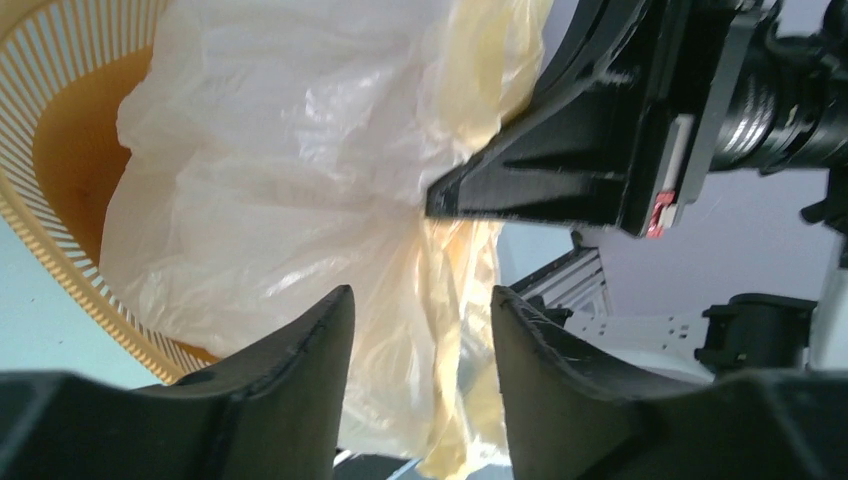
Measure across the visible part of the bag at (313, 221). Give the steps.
Physical size ≈ 18.1 cm
Edges: (111, 200), (496, 240)
Size in the image = √((496 - 111)² + (240 - 200)²) = 387 px
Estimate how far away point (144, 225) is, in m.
0.186
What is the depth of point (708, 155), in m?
0.164
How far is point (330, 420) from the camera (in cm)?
10.6
